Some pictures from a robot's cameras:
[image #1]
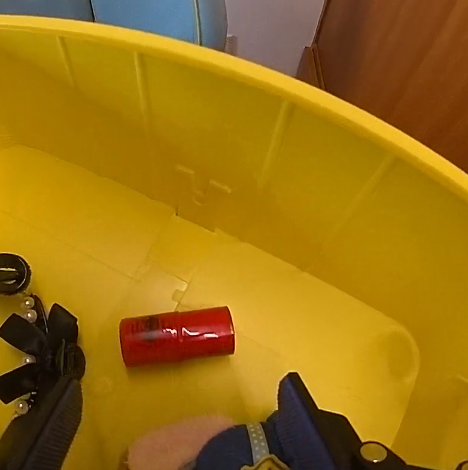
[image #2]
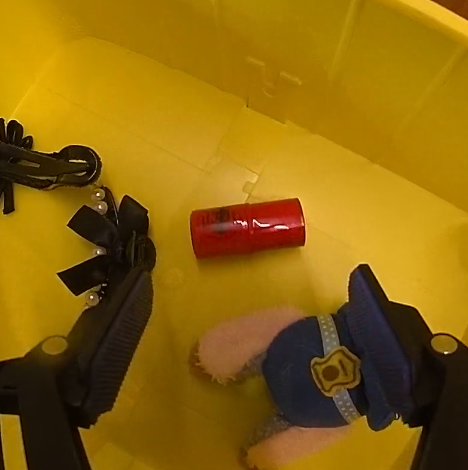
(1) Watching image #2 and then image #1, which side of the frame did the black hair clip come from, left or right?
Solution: Right.
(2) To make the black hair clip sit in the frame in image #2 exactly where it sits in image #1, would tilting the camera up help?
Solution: Yes.
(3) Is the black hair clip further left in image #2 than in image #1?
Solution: No.
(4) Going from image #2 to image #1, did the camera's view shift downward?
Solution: No.
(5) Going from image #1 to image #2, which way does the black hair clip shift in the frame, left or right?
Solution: Right.
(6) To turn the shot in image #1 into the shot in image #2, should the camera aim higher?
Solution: No.
